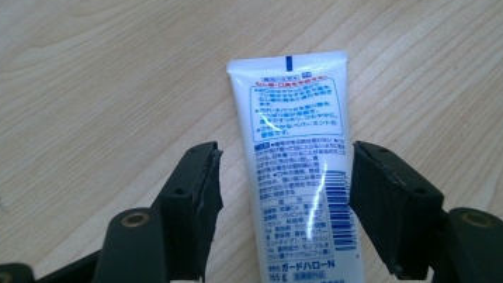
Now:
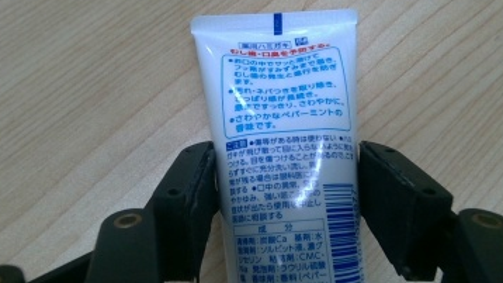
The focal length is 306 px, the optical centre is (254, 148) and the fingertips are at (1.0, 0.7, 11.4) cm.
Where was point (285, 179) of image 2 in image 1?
[296, 168]
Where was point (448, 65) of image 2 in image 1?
[419, 88]
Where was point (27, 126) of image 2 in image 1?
[110, 141]
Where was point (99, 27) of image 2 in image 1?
[161, 70]
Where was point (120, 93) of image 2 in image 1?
[176, 116]
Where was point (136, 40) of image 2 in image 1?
[188, 78]
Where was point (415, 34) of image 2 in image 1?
[392, 67]
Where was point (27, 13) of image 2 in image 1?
[112, 63]
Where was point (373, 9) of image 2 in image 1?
[359, 50]
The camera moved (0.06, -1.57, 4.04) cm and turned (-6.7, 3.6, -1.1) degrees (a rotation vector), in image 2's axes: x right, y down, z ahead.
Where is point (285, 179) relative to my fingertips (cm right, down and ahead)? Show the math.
Same point in image 1: (296, 168)
Lens distortion: small
Without the rotation = (296, 168) rotated by (6.7, -3.6, 1.1) degrees = (276, 133)
Parallax in y = 133 − 179 = -46 px
Pixels from centre = 133 − 148 = -15 px
Depth = (focal length × move down − pixels from centre × move ahead) / parallax = (306 × (-1.57) − (-15) × 4.04) / (-46) = (-480.42 − (-60.6)) / (-46) = -419.82 / (-46) = 9.1 cm
Right of the camera = (x − centre x) × depth / focal length = (285 − 254) × 9.1 / 306 = 0.9 cm
Down from the camera = (y − centre y) × depth / focal length = (179 − 148) × 9.1 / 306 = 0.9 cm
From the fingertips = (right, down, depth) − fingertips = (0.9, 0.9, 9.1) − (1.0, 0.7, 11.4) = (-0.1, 0.2, -2.3) cm
If I closed now, would that point be between the fingertips? yes
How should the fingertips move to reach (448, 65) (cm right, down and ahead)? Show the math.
Same point in image 1: (419, 88)
Lens distortion: small
Without the rotation = (419, 88) rotated by (6.7, -3.6, 1.1) degrees = (401, 55)
Parallax in x = 401 − 448 = -47 px
Pixels from centre = 401 − 254 = 147 px
Depth = (focal length × move right − pixels from centre × move ahead) / parallax = (306 × 0.06 − 147 × 4.04) / (-47) = (18.36 − 593.88) / (-47) = -575.52 / (-47) = 12.2 cm
Right of the camera = (x − centre x) × depth / focal length = (448 − 254) × 12.2 / 306 = 7.7 cm
Down from the camera = (y − centre y) × depth / focal length = (65 − 148) × 12.2 / 306 = -3.3 cm
From the fingertips = (right, down, depth) − fingertips = (7.7, -3.3, 12.2) − (1.0, 0.7, 11.4) = (6.7, -4.0, 0.8) cm
If I closed now, would that point be between the fingertips? no
